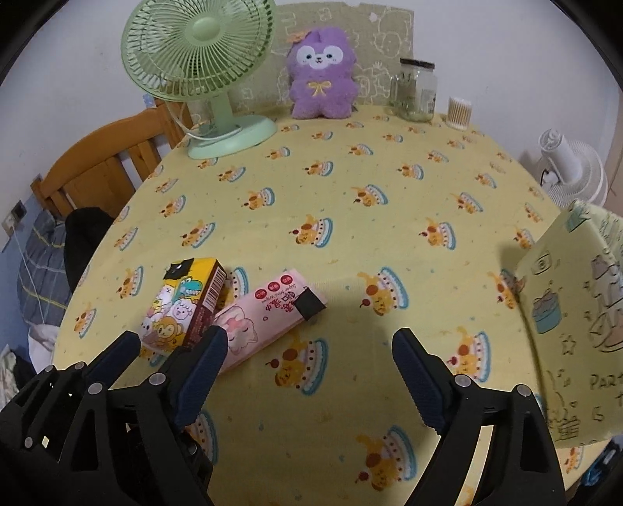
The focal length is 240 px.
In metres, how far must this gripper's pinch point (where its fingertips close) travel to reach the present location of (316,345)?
0.024

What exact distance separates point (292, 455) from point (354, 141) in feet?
1.258

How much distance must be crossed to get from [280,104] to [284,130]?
17.2 centimetres

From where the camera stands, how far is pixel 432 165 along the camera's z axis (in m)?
0.277

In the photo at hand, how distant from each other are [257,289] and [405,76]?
1.573 feet

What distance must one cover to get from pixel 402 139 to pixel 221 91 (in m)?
0.292

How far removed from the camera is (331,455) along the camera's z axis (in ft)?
0.341

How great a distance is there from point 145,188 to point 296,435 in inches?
15.75

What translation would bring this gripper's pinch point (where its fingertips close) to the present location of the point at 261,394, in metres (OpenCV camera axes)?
(-0.031, 0.042, 0.001)

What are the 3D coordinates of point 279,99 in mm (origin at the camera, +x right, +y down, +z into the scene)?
(-71, -401, 469)

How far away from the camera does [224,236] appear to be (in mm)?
219

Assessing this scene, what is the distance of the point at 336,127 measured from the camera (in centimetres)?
37.7

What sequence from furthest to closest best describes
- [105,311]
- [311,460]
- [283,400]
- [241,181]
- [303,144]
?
[303,144]
[241,181]
[105,311]
[283,400]
[311,460]

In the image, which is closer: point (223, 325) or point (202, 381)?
point (202, 381)

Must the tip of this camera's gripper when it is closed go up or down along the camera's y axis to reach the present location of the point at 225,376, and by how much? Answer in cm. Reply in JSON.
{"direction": "down", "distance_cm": 3.5}

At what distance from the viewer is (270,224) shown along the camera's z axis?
22.3 cm

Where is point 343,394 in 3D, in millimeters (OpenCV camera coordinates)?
(20, 76, 127)

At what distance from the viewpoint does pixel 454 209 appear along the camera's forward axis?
21.8 cm

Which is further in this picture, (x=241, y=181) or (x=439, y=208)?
(x=241, y=181)

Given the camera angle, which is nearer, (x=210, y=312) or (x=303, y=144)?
(x=210, y=312)

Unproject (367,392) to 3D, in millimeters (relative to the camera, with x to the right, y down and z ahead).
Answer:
(35, 75, 126)

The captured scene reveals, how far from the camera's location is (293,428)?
0.116 m

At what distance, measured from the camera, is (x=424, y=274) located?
0.569ft

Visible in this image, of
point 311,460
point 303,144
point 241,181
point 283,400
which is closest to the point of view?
point 311,460

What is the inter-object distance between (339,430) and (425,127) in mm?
503

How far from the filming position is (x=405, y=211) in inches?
8.67

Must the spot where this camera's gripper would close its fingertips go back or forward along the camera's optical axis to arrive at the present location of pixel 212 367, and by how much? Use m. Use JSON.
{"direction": "back", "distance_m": 0.039}
